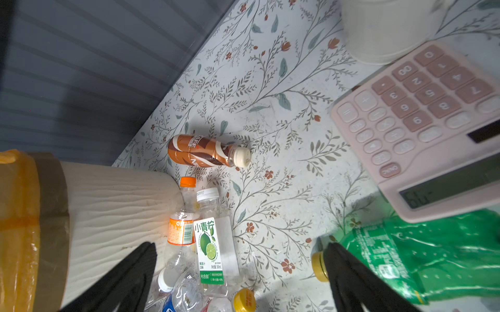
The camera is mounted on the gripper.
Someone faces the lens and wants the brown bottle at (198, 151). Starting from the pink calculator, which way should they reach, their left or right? Right
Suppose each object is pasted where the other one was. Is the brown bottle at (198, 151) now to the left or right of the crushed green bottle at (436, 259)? Right
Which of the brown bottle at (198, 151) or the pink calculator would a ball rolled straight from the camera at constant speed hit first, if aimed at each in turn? The pink calculator
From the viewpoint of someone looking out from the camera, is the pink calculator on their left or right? Right
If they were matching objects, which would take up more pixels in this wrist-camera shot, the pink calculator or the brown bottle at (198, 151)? The pink calculator
